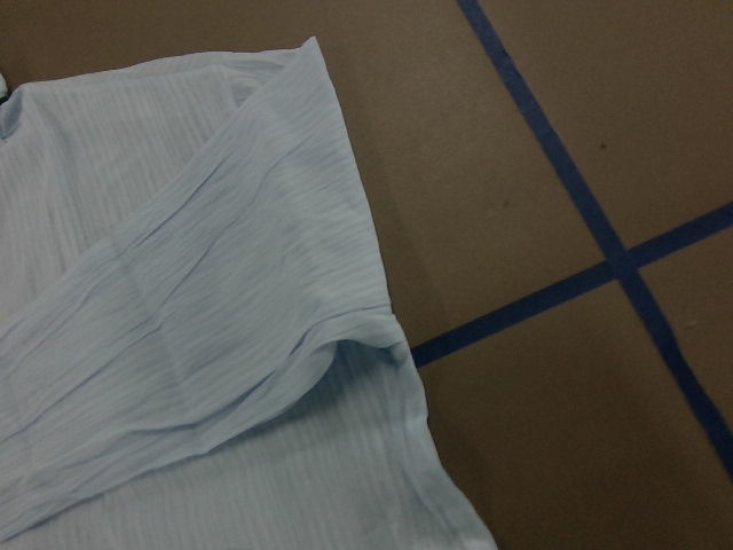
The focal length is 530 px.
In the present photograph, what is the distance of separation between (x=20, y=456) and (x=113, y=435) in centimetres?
6.0

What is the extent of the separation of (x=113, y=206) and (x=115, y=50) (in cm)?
11.5

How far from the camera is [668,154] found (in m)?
0.258

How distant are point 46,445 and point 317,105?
0.788ft

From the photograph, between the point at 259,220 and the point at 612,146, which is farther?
the point at 259,220

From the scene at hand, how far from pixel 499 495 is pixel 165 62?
0.321 metres

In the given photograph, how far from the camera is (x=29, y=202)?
33.9 centimetres

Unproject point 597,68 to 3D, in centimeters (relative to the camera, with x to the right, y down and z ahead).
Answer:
(12.0, -10.7, 27.7)

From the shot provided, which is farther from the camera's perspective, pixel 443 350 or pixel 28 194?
pixel 28 194

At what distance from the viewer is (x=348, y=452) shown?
253mm

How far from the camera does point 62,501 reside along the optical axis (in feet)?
0.914

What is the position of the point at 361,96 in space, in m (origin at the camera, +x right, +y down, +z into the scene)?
(-0.004, -0.102, 0.305)

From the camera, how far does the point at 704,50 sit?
0.873 feet

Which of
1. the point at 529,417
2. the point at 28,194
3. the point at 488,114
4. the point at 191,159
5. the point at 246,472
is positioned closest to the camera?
the point at 529,417

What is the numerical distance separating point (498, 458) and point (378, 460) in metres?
0.055

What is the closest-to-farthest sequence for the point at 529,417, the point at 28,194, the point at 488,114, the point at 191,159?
the point at 529,417, the point at 488,114, the point at 191,159, the point at 28,194

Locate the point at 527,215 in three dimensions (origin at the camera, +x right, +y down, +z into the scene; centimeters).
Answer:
(8.0, -2.9, 26.6)

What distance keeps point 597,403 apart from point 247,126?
0.237m

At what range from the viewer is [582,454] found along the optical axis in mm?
234

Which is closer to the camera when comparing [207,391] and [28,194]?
[207,391]

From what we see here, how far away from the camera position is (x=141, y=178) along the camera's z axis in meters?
0.324

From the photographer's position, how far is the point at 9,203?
0.343 m

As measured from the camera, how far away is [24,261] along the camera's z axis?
0.328 meters
